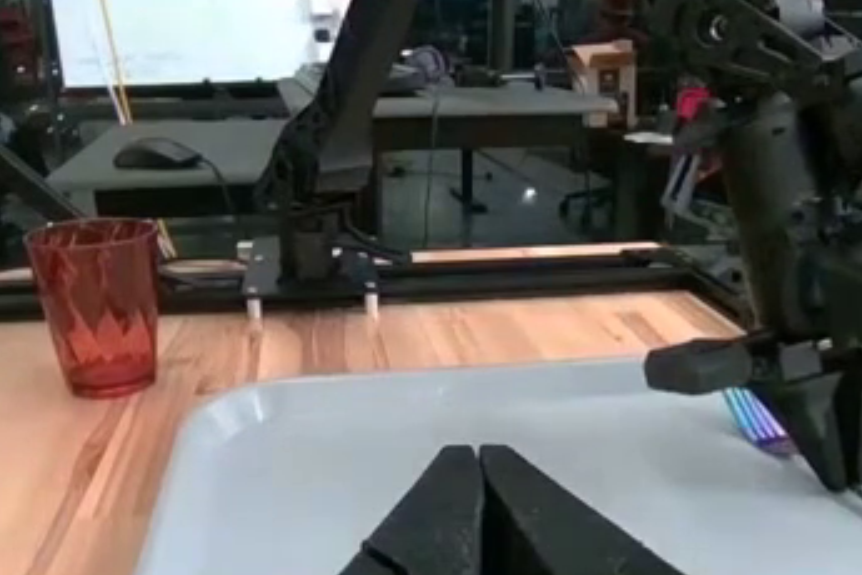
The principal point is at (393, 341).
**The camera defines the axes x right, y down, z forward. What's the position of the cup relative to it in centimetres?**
(-19.5, -5.6, 52.0)

